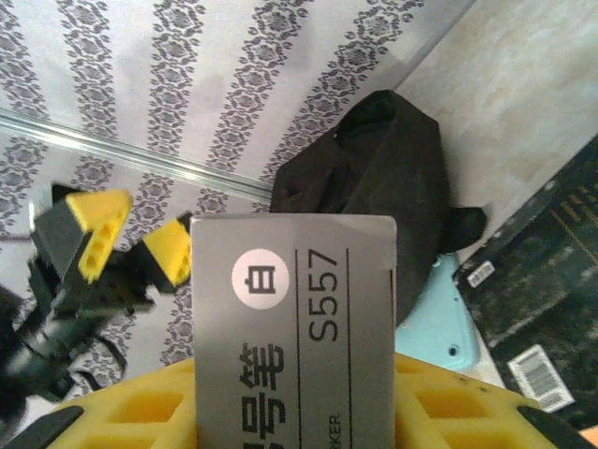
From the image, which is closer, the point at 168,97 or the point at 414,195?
the point at 414,195

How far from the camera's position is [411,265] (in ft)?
1.15

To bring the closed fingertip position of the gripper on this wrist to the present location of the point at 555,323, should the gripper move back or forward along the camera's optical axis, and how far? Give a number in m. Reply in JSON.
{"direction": "forward", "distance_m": 0.151}

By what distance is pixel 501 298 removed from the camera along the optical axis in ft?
0.94

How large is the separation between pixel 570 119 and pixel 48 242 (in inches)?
15.70

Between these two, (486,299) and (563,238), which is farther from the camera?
(486,299)

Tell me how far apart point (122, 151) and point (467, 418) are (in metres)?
0.91

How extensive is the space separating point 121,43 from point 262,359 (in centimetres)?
67.5

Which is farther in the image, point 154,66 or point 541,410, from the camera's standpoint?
point 154,66

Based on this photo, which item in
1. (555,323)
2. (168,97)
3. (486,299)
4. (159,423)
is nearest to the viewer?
(159,423)

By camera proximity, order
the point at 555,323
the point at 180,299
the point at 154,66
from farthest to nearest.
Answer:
the point at 180,299
the point at 154,66
the point at 555,323

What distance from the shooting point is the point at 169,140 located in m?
0.81

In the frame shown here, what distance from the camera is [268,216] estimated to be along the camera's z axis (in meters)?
0.07

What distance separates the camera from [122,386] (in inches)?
2.81

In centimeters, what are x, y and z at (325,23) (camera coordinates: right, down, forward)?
(3.8, -29.3, 52.3)

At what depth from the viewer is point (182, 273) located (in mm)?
329

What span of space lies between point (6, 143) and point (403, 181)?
83.7 cm

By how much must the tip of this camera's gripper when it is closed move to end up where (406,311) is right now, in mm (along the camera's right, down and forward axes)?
(105, 47, 268)

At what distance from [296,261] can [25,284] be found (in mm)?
825

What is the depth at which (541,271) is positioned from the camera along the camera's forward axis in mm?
261

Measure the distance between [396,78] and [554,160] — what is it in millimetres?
361

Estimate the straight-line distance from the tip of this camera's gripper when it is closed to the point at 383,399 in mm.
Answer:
34

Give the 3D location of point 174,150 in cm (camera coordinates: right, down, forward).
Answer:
(-28.7, -18.0, 84.3)

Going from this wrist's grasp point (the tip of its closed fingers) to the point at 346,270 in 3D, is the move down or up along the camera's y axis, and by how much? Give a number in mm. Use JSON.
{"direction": "up", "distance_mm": 28}

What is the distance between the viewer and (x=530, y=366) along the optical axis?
25.4cm

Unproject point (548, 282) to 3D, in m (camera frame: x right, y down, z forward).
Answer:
(0.175, 0.038, 0.255)

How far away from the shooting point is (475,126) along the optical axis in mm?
385
